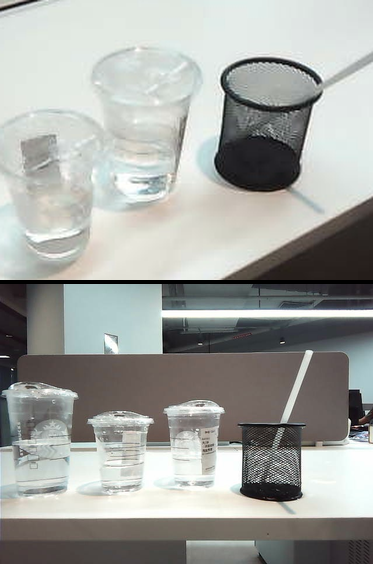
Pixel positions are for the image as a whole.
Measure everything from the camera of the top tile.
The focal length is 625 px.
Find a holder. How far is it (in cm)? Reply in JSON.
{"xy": [267, 117], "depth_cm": 55.8}
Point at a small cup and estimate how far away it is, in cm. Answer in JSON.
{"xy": [47, 179], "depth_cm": 47.1}
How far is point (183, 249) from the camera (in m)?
0.551
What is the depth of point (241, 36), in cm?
84.2
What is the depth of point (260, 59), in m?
0.603
